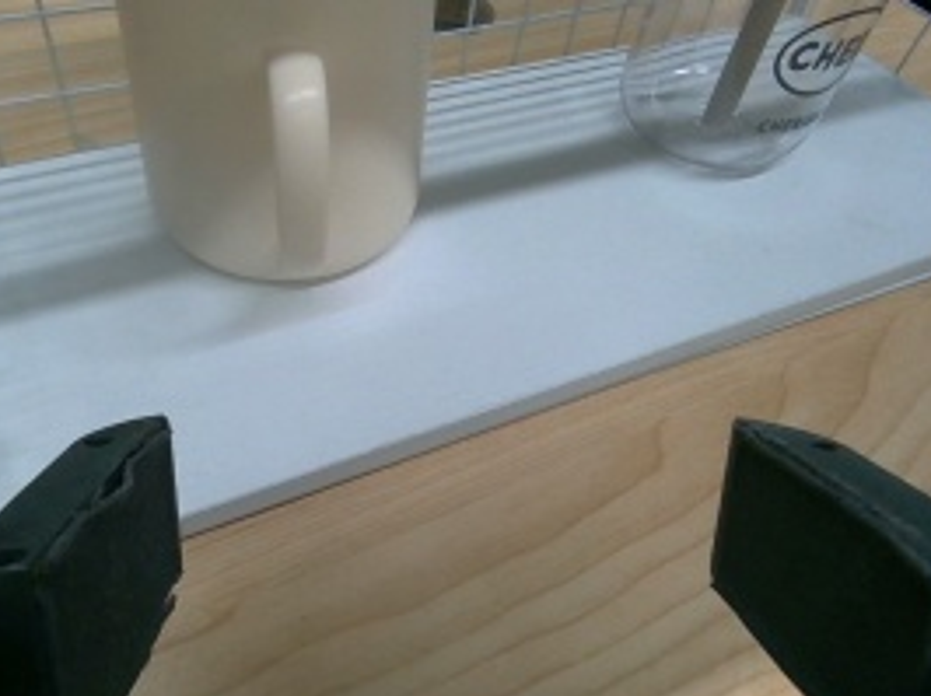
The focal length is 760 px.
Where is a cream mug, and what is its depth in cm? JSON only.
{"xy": [281, 82], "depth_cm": 15.3}
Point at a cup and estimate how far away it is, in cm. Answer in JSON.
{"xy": [740, 61], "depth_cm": 23.8}
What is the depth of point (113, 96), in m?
0.30
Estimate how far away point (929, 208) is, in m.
0.28
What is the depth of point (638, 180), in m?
0.27
